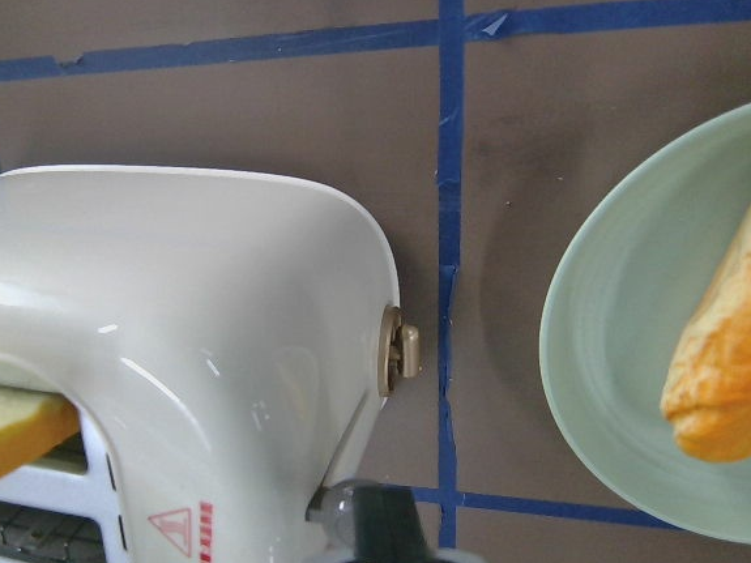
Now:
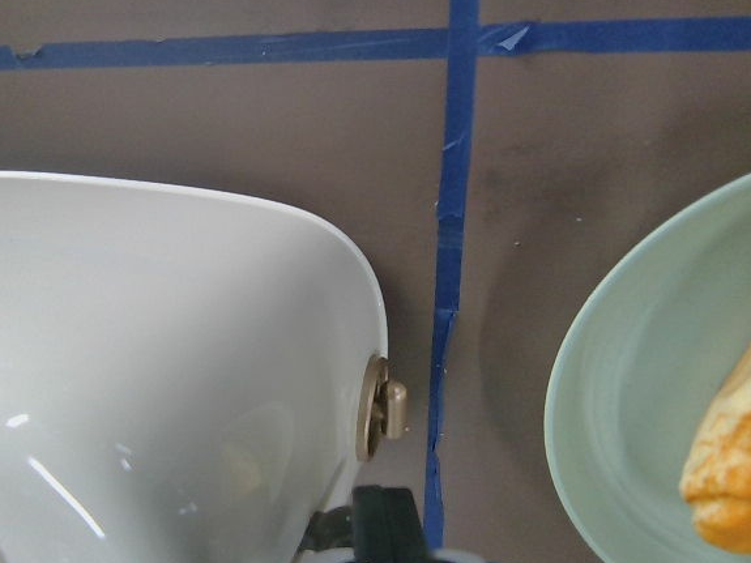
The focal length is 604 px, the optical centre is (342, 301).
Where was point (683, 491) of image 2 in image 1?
[664, 409]
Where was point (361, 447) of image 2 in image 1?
[382, 383]
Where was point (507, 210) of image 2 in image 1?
[497, 174]
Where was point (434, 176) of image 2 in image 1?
[433, 149]
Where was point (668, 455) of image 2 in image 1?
[650, 382]
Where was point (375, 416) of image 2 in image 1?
[392, 357]
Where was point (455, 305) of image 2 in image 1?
[456, 261]
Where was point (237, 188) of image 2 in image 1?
[260, 170]
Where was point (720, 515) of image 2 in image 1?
[695, 425]
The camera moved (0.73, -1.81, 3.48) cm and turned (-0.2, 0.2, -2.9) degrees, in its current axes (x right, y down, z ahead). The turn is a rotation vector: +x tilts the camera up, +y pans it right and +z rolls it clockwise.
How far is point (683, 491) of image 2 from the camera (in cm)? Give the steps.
In image 1: (664, 409)
Lens distortion: small
Without the rotation = (664, 409) rotated by (0.2, -0.2, 2.9) degrees = (655, 423)
Disparity in y = 423 − 491 = -68 px
Pixels from centre = 423 − 301 = 122 px
Depth = (focal length × move down − pixels from centre × move ahead) ÷ disparity = (604 × (-1.81) − 122 × 3.48) ÷ (-68) = (-1093.24 − 424.56) ÷ (-68) = -1517.8 ÷ (-68) = 22.3 cm
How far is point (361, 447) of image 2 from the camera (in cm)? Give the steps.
In image 1: (382, 383)
Lens distortion: small
Without the rotation = (382, 383) rotated by (0.2, -0.2, 2.9) degrees = (376, 383)
Disparity in y = 383 − 447 = -64 px
Pixels from centre = 383 − 301 = 82 px
Depth = (focal length × move down − pixels from centre × move ahead) ÷ disparity = (604 × (-1.81) − 82 × 3.48) ÷ (-64) = (-1093.24 − 285.36) ÷ (-64) = -1378.6 ÷ (-64) = 21.5 cm
